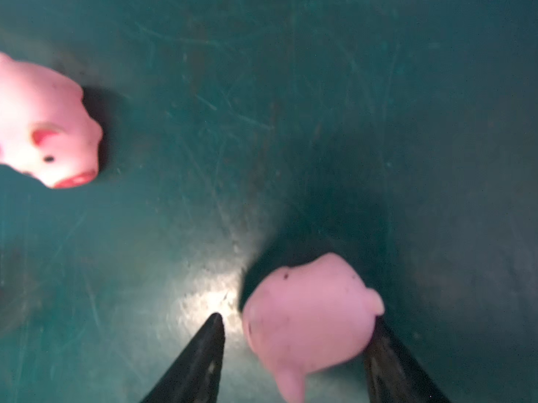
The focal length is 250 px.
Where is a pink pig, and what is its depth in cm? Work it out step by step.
Location: (48, 134)
Edges: (21, 173), (53, 70)
Apparent size = sqrt((53 - 21)**2 + (173 - 70)**2) = 108 px
Actual size ~ 3.9 cm
Depth = focal length * actual size / apparent size = 250 * 3.9 / 108 = 9.0 cm
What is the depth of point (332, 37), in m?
0.091
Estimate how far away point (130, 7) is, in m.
0.105
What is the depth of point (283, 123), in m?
0.097
